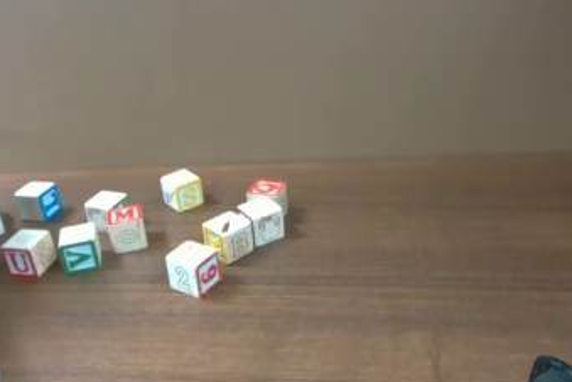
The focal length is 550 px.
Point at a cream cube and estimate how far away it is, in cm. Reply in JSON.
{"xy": [193, 266], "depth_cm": 41.1}
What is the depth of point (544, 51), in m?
0.561
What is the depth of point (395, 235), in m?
0.476
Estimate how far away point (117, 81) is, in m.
0.621
